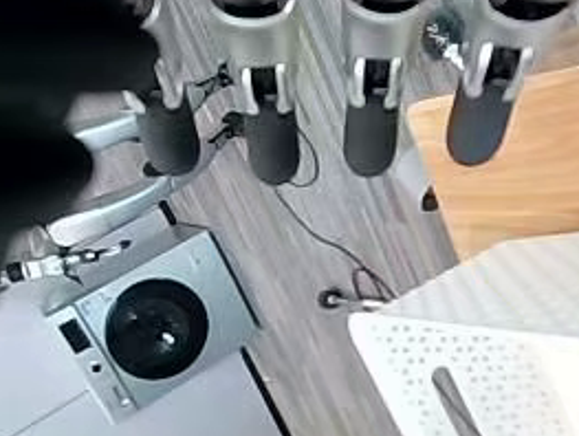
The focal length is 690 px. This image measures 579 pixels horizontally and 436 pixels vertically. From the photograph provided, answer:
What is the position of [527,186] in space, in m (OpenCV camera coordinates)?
(0.162, -0.021, 0.481)

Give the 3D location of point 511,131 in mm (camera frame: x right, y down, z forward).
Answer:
(147, -57, 472)

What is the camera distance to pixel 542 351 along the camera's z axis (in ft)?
1.635

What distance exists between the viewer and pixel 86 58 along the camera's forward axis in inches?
2.83

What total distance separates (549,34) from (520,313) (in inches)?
10.26

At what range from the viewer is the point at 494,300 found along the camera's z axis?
418mm

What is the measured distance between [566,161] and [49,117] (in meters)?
0.429

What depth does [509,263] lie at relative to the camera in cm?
45.7

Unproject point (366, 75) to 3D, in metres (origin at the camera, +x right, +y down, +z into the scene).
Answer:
(0.021, -0.039, 0.196)

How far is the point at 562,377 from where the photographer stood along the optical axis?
0.499 m

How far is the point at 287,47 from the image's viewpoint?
16.4cm

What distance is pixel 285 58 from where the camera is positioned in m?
0.168

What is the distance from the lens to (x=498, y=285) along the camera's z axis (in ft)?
1.416

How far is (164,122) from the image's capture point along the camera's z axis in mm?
233
